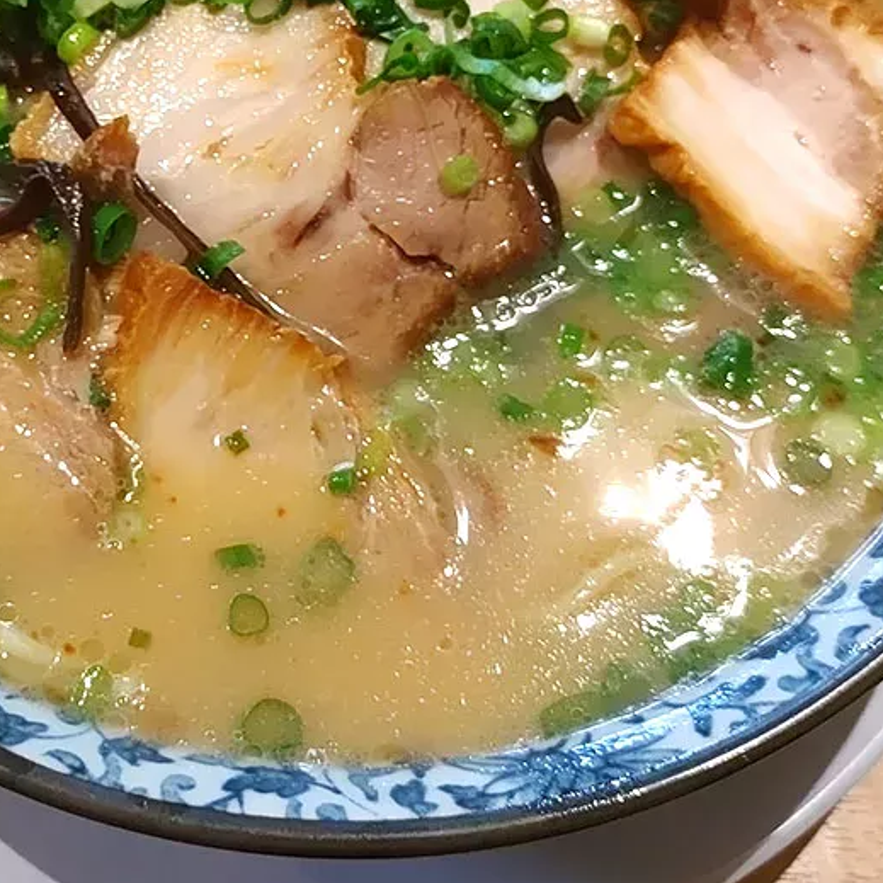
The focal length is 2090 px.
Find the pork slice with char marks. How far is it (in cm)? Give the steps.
Position in the image: (785, 131)
Endpoints: (727, 0), (849, 307)
Apparent size = √((849 − 727)² + (307 − 0)²) = 330 px
Actual size ≈ 4.7 cm
Distance from the camera = focal length × actual size ÷ apparent size = 2090 × 4.7 ÷ 330 = 29.8 cm
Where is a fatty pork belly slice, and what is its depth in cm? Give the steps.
Position in the image: (269, 438)
Endpoints: (118, 336), (461, 565)
Apparent size = √((461 − 118)² + (565 − 336)²) = 412 px
Actual size ≈ 5.5 cm
Distance from the camera = focal length × actual size ÷ apparent size = 2090 × 5.5 ÷ 412 = 27.9 cm
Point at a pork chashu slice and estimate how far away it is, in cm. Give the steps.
Position in the image: (271, 167)
Endpoints: (157, 19), (410, 346)
Apparent size = √((410 − 157)² + (346 − 19)²) = 413 px
Actual size ≈ 5.8 cm
Distance from the camera = focal length × actual size ÷ apparent size = 2090 × 5.8 ÷ 413 = 29.4 cm
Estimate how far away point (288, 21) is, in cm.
30.2
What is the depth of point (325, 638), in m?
0.27
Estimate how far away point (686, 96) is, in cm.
29.9
